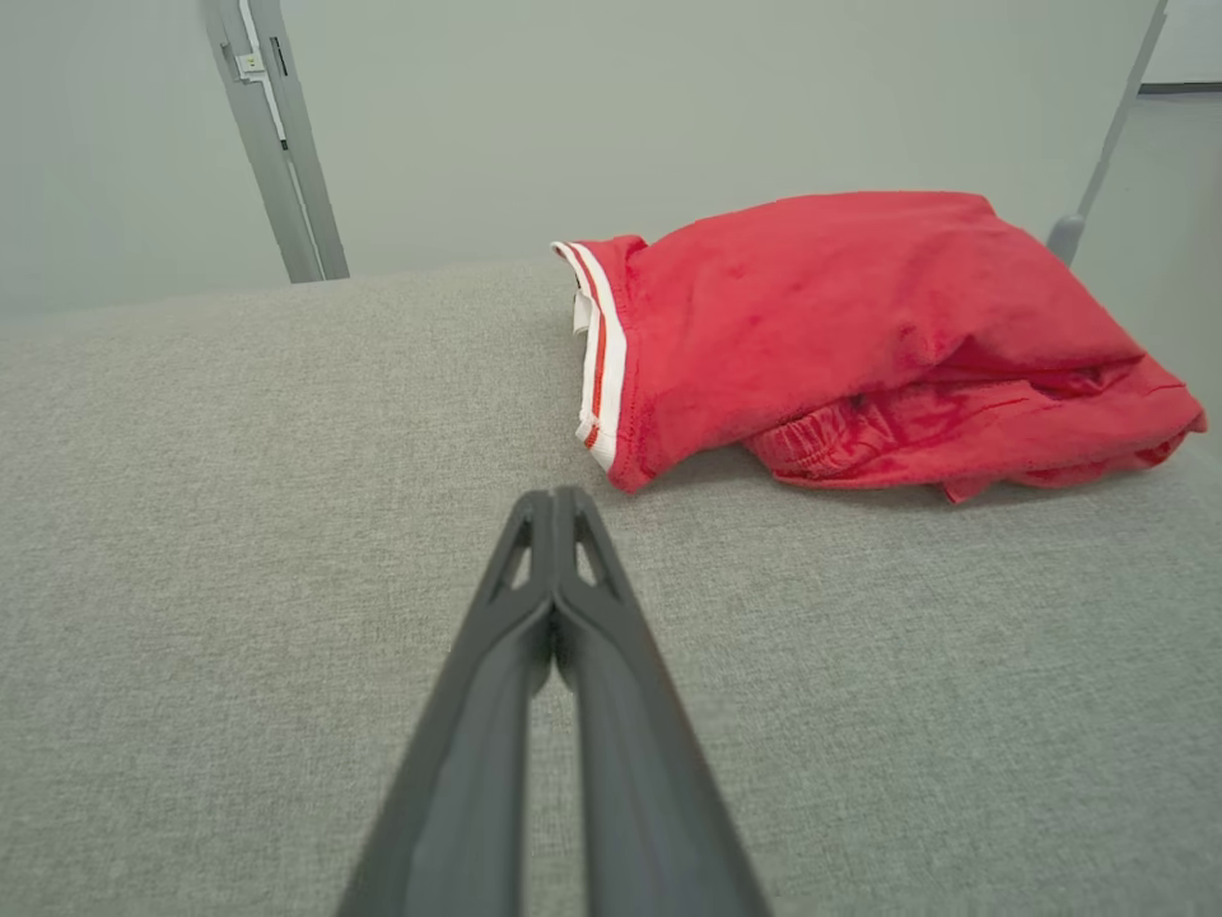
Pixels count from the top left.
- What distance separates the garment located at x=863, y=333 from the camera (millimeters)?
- 235 mm
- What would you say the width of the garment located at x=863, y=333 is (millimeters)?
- 211 mm
